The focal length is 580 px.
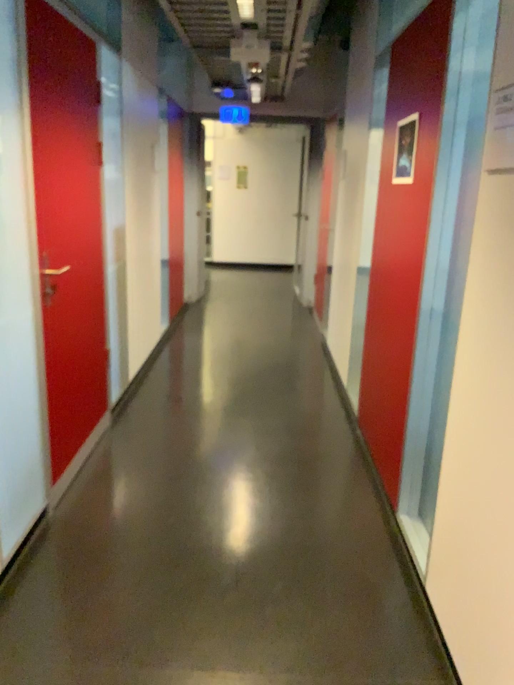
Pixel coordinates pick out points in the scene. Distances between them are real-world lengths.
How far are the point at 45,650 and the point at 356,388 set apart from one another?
101 inches

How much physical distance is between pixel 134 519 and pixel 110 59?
230cm

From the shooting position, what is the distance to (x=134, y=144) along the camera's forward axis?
12.1ft

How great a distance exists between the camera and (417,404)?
237cm

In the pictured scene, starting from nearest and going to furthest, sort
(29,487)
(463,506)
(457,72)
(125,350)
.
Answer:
(463,506) → (457,72) → (29,487) → (125,350)

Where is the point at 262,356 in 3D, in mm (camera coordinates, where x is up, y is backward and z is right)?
(-178, -4910, 55)

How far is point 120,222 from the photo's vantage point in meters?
3.47

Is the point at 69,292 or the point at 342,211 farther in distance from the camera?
the point at 342,211

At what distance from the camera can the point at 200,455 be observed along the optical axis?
123 inches

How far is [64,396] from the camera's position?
103 inches

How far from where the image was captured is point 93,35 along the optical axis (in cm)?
276

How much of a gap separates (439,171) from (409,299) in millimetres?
628

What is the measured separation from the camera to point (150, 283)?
176 inches

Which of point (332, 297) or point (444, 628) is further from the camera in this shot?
point (332, 297)

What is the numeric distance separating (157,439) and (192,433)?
0.21 metres

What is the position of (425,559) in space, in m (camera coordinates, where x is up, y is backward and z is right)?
(-0.79, -2.03, 0.60)

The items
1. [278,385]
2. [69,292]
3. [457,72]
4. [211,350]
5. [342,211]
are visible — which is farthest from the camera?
[211,350]

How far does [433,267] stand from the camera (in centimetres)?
221

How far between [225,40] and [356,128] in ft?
3.78

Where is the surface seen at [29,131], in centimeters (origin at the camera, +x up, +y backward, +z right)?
(72, -204, -80)

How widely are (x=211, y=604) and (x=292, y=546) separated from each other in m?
0.47

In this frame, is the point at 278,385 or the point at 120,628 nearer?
the point at 120,628

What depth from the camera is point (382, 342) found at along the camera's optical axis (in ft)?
9.73
